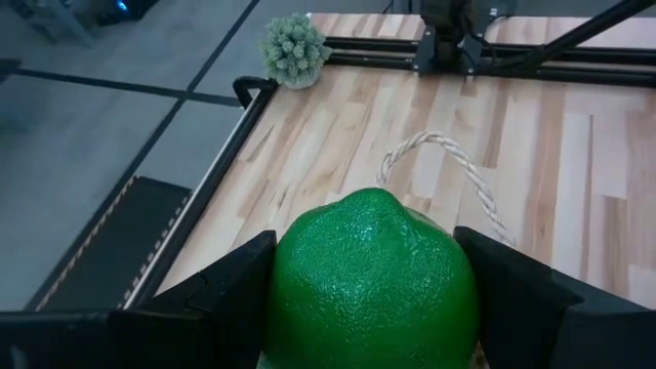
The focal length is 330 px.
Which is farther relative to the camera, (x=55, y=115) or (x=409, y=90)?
(x=55, y=115)

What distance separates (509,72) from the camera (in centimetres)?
63.2

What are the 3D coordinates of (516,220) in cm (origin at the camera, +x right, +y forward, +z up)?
(27.8, 49.7, -5.0)

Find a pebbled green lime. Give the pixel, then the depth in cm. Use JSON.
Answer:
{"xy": [371, 277], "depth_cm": 7.7}

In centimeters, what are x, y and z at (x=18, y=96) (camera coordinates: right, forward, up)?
(-264.6, 278.8, 77.2)

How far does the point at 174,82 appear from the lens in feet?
7.957

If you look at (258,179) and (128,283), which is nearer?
(258,179)

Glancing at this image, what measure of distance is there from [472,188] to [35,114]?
131.69 inches

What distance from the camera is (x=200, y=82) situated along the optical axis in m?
2.355

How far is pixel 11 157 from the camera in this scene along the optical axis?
2375mm

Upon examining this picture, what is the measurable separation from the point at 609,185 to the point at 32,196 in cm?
285.1

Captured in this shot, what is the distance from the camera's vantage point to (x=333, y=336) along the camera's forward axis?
0.076 m

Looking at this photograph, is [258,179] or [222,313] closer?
[222,313]

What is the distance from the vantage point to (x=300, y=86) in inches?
28.46

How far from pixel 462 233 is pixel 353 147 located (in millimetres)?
544

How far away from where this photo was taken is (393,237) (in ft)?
0.273

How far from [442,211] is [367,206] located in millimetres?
473

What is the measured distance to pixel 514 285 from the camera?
72 millimetres
